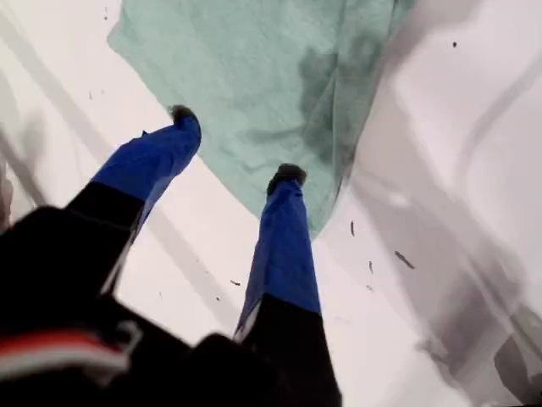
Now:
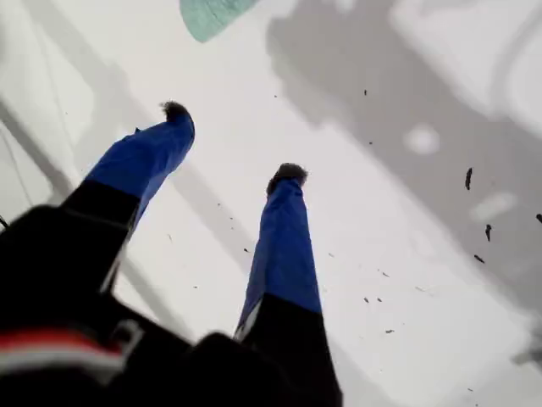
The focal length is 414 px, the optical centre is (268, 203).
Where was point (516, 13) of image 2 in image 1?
[374, 132]
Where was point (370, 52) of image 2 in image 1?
[300, 152]
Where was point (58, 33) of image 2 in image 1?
[99, 136]
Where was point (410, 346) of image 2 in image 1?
[342, 370]
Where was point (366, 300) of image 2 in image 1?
hidden
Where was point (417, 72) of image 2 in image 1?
[327, 164]
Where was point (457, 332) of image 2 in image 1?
[372, 353]
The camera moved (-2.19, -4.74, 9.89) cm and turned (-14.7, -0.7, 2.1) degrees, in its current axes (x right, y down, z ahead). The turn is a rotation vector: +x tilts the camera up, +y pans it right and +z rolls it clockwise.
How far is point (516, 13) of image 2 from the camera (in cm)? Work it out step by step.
Match in image 1: (374, 132)
Lens distortion: small
Corrected for the turn = (374, 132) rotated by (14.7, 0.7, -2.1) degrees = (384, 10)
Shift in x = 384 - 516 = -132 px
Pixels from centre = 384 - 268 = 116 px
Depth = (focal length * move right - pixels from centre * move ahead) / shift = (414 * (-2.19) - 116 * 9.89) / (-132) = (-906.66 - 1147.24) / (-132) = -2053.9 / (-132) = 15.6 cm
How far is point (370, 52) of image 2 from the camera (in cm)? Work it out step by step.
Match in image 1: (300, 152)
Lens distortion: small
Corrected for the turn = (300, 152) rotated by (14.7, 0.7, -2.1) degrees = (303, 37)
Shift in x = 303 - 370 = -67 px
Pixels from centre = 303 - 268 = 35 px
Depth = (focal length * move right - pixels from centre * move ahead) / shift = (414 * (-2.19) - 35 * 9.89) / (-67) = (-906.66 - 346.15) / (-67) = -1252.81 / (-67) = 18.7 cm
